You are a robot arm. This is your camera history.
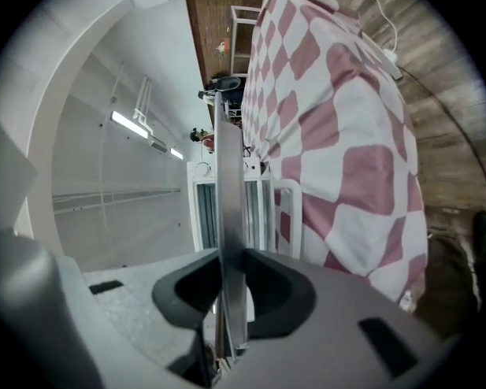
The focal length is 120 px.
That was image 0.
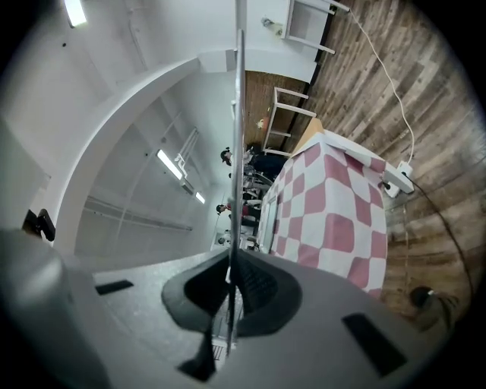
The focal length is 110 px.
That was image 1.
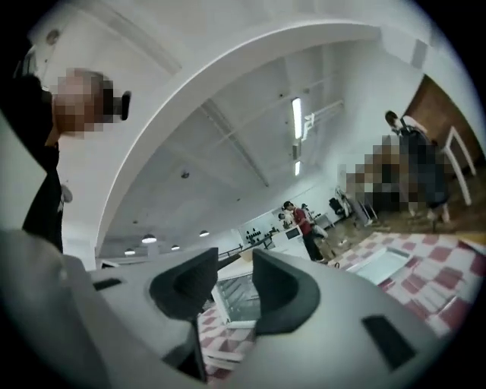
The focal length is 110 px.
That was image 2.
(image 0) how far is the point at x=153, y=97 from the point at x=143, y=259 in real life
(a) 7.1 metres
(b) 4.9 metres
(b) 4.9 metres
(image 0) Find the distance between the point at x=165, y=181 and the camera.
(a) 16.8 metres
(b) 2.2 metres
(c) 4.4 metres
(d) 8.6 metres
(c) 4.4 metres
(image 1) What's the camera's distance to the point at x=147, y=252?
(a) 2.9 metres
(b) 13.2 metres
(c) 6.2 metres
(a) 2.9 metres
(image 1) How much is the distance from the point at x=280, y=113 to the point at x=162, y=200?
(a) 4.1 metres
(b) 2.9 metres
(a) 4.1 metres
